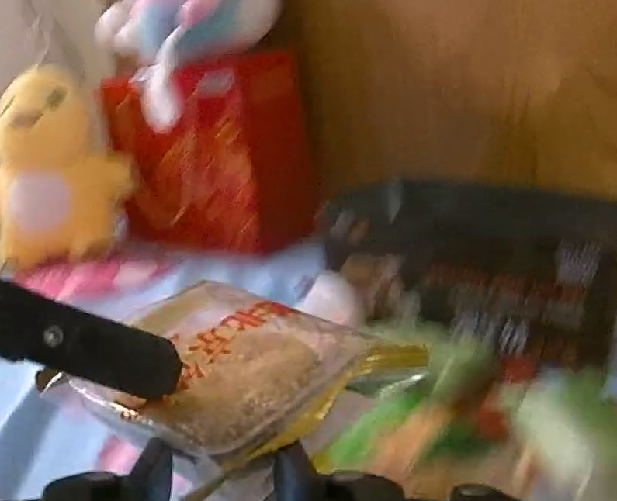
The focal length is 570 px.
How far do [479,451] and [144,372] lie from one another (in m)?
0.16

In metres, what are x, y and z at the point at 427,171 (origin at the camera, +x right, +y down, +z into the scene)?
(0.117, -0.079, 0.558)

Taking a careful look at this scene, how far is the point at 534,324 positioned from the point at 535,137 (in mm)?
222

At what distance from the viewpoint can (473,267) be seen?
0.34 m

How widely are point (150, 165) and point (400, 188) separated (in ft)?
0.90

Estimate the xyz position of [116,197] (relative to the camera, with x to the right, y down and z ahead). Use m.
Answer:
(-0.212, -0.062, 0.618)

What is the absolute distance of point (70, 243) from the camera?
594 millimetres

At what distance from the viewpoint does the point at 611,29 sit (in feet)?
1.30

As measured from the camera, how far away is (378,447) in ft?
0.81

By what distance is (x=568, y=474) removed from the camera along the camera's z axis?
21.9 cm

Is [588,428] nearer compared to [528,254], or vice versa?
[588,428]

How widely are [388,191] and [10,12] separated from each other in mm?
690

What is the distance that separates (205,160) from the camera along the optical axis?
56.3 cm

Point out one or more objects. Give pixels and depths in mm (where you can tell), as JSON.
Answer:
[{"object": "packet", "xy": [258, 375]}, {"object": "red gift bag", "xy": [212, 149], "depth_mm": 554}]

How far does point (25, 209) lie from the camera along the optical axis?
566mm

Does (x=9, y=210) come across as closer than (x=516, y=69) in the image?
No

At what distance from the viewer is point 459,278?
1.136ft

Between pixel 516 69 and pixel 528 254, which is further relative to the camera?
pixel 516 69
